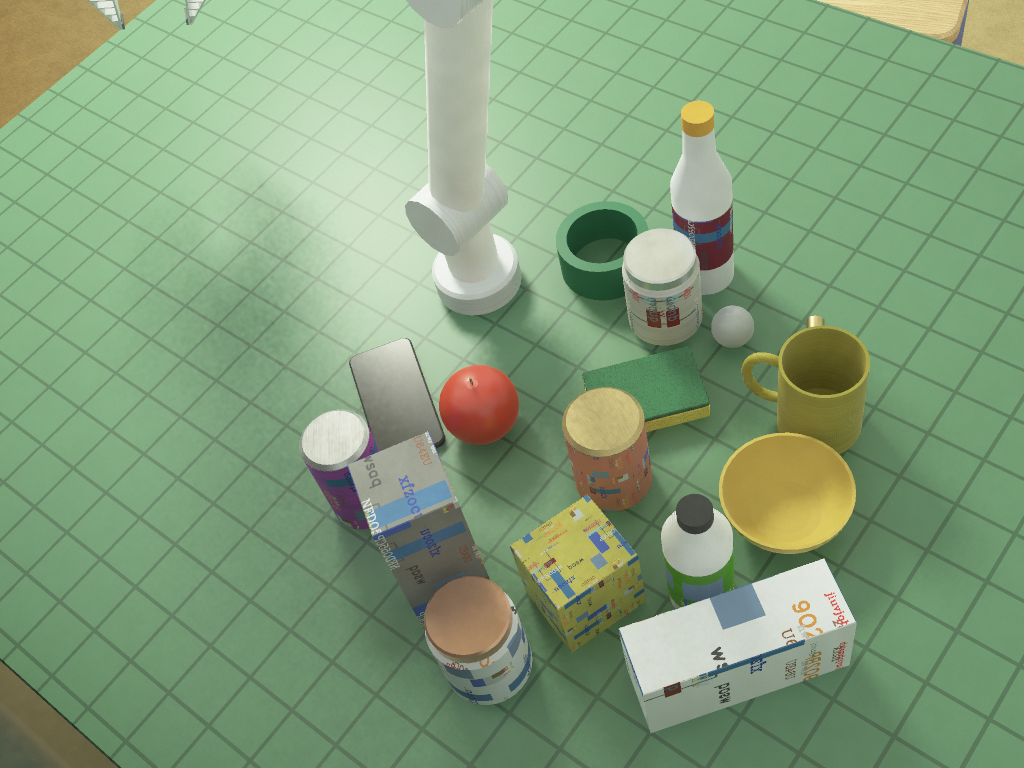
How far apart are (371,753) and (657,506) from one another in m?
0.34

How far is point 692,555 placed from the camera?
0.98m

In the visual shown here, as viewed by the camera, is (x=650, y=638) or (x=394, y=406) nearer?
(x=650, y=638)

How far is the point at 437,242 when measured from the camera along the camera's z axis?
1235 millimetres

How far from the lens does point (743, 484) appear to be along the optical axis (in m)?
1.13

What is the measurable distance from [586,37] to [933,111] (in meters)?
0.44

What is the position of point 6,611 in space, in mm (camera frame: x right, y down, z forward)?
(-501, 225, 1197)

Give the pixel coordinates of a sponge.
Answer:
(658,386)

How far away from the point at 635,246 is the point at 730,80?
0.38 meters

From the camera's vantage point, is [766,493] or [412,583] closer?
[412,583]

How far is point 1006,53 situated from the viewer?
8.599ft

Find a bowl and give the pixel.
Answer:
(787, 492)

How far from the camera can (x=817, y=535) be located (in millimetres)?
1091

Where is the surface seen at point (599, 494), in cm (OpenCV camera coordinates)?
(8.1, 10.3, 112.2)

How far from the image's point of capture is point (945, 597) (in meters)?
1.05

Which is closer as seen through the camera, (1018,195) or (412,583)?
(412,583)

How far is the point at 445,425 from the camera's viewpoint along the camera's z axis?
3.903 feet

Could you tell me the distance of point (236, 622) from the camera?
1.15 m

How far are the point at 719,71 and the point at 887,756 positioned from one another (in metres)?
0.84
